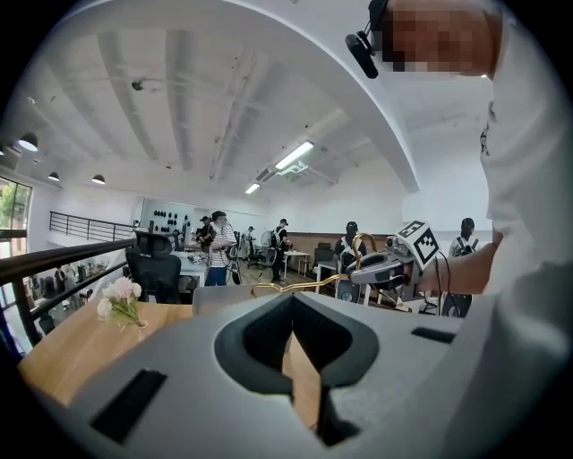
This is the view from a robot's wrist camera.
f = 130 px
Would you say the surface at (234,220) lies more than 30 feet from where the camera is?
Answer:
No.
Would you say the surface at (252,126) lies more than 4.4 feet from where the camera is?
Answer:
Yes.
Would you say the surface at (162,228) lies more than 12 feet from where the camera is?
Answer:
Yes.
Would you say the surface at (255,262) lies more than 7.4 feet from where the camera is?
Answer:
Yes.
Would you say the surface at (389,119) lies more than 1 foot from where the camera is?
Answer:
Yes.
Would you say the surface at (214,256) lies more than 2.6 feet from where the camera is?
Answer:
Yes.
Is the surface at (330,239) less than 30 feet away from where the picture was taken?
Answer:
Yes.
